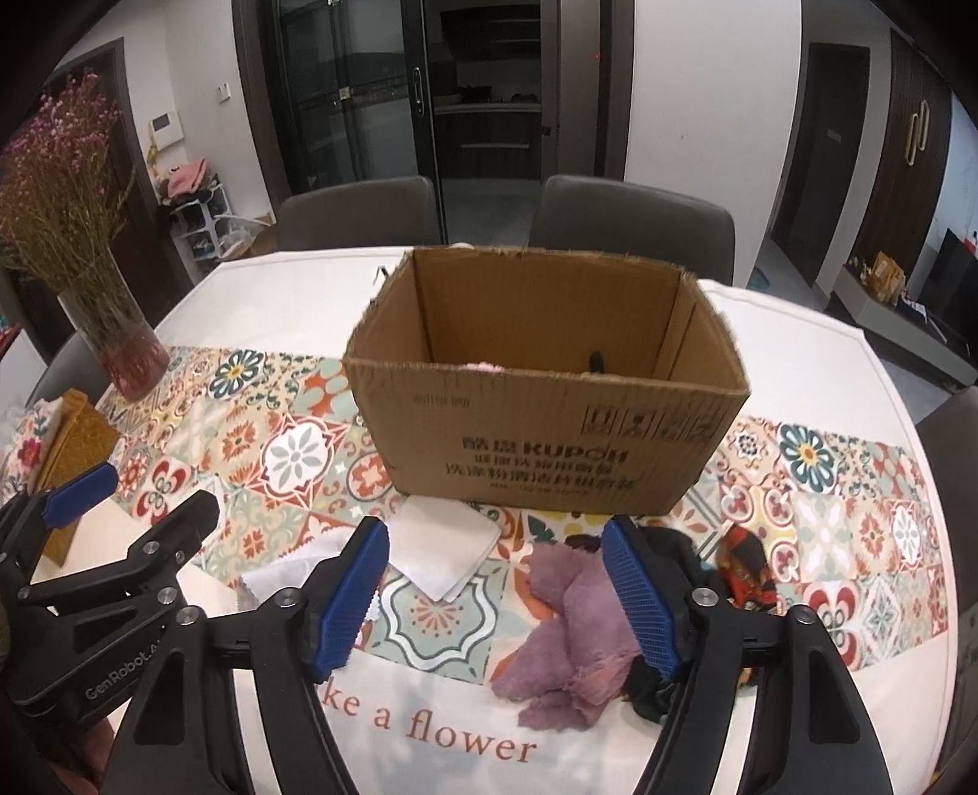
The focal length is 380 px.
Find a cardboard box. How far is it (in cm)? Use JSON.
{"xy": [544, 432], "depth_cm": 21.6}
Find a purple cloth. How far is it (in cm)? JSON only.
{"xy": [572, 663], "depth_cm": 20.4}
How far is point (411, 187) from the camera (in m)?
0.582
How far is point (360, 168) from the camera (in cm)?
131.3
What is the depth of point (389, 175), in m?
1.358
